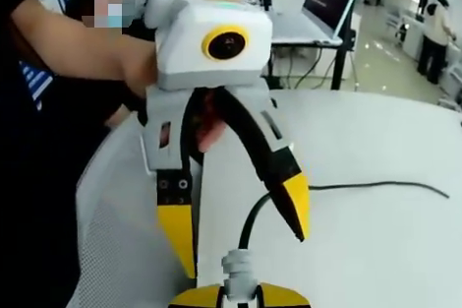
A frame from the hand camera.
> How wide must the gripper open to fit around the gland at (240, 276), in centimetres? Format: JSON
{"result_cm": 1.6}
